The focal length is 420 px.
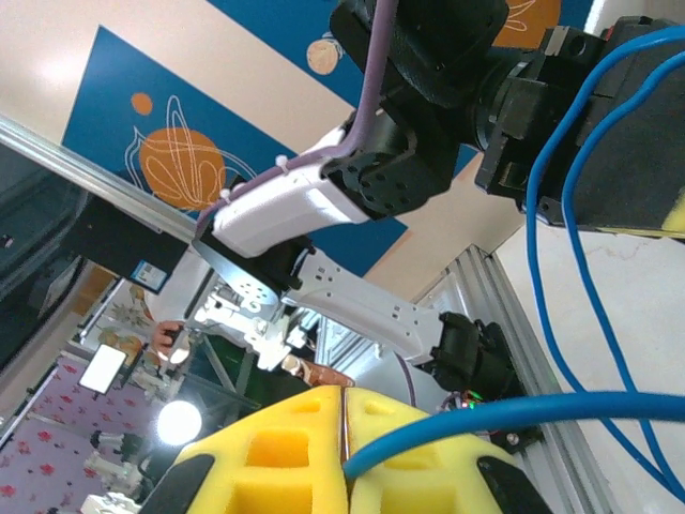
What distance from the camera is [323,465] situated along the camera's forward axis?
0.061m

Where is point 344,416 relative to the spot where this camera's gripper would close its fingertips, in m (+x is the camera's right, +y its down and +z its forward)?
(-0.001, -0.005, -0.018)

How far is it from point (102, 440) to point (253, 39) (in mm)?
3829

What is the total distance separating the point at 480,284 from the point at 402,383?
236mm

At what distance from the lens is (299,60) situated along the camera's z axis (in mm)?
658

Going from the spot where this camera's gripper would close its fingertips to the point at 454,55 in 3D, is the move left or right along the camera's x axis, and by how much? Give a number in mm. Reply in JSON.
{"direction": "right", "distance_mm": 53}

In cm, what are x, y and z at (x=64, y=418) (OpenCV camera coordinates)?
(-238.5, 139.4, 360.1)

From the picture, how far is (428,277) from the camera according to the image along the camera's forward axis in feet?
2.908

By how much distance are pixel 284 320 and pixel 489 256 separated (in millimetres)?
918

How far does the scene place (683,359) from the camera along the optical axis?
1.361ft

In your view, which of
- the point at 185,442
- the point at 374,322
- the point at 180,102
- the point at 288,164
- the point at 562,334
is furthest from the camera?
the point at 185,442

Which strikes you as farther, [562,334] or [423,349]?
[562,334]

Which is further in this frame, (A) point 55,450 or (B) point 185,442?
(A) point 55,450

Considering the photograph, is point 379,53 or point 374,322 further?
point 374,322

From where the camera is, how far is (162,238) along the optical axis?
3.103ft

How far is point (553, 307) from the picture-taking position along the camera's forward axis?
0.584 meters

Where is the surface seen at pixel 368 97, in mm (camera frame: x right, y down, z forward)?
(16, -88, 232)

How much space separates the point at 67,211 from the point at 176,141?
5127 mm

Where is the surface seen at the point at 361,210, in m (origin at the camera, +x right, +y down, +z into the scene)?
(0.015, -0.034, 0.310)

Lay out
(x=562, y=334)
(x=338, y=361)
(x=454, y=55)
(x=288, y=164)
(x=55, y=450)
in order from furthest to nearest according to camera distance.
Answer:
(x=55, y=450) > (x=338, y=361) > (x=562, y=334) > (x=288, y=164) > (x=454, y=55)

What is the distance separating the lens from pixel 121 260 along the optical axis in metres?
0.913

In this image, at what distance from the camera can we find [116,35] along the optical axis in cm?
64.6

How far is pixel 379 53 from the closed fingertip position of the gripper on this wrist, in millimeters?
169

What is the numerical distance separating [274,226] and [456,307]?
0.490 m

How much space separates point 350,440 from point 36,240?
5868 millimetres

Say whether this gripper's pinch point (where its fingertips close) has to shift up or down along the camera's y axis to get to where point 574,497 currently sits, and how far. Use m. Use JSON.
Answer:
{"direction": "down", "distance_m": 0.217}

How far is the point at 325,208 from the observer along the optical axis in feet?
1.083
